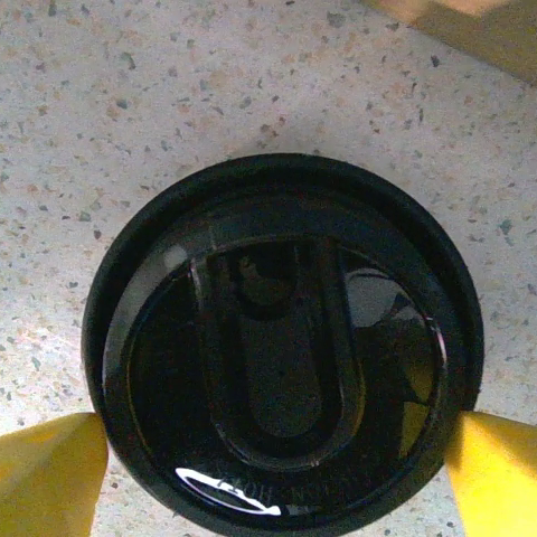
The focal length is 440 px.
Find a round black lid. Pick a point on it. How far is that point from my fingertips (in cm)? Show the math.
Where the fingertips would meet: pixel (275, 435), depth ≈ 9.3 cm
Round black lid: pixel (279, 346), depth ≈ 8.2 cm
Forward = object depth − fingertip depth = 8.2 − 9.3 = -1.1 cm
Right of the fingertips ≈ 0.0 cm
Down from the fingertips ≈ -2.1 cm
Straight-line distance = √(forward² + right² + down²) = √((-1.1)² + 0.0² + (-2.1)²) = 2.4 cm
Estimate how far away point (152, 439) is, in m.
0.089
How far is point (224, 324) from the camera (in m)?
0.081
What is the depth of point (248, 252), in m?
0.079
